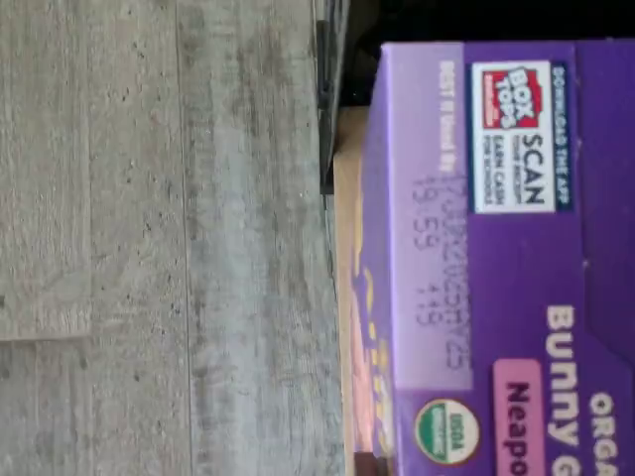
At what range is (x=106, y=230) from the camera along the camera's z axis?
367 millimetres

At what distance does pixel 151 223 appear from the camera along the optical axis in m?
0.368

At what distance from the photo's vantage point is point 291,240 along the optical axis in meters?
0.371

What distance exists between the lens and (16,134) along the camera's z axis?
37.0cm

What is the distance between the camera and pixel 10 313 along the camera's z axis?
0.360 metres

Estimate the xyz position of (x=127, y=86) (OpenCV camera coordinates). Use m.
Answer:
(-0.124, -0.101, 0.375)

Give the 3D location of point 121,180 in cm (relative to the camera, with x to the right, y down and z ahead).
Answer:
(-12.6, -4.2, 37.0)

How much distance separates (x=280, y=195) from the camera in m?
0.373

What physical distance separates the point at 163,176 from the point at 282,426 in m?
0.170

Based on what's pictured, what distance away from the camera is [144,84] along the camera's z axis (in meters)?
0.375

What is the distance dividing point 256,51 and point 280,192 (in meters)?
0.092

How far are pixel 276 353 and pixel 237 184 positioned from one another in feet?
0.351

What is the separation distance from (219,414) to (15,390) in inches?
4.77

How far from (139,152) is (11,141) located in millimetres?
78

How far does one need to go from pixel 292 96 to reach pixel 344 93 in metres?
0.091

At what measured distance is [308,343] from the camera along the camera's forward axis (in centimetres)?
36.6

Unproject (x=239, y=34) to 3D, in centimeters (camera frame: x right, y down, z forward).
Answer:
(-5.5, -13.6, 38.1)

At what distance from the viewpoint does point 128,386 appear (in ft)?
1.177
